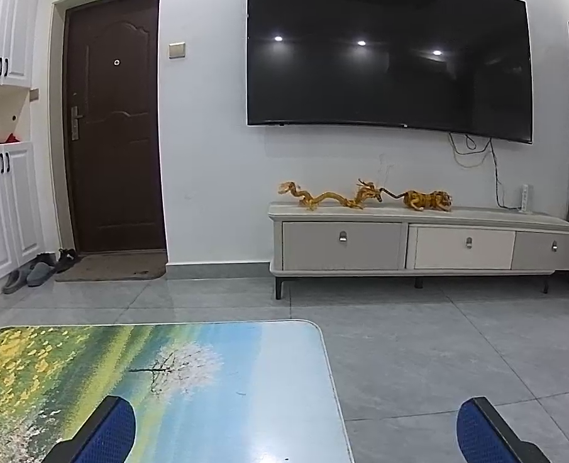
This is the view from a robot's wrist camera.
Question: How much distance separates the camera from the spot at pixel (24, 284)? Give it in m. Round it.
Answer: 2.09

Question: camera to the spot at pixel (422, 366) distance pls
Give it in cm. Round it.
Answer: 123

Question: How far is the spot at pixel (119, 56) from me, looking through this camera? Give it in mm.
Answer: 2428

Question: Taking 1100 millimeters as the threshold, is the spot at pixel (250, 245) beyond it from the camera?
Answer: Yes

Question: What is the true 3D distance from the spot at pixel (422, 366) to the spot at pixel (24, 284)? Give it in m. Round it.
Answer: 2.34

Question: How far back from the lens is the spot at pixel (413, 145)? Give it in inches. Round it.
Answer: 77

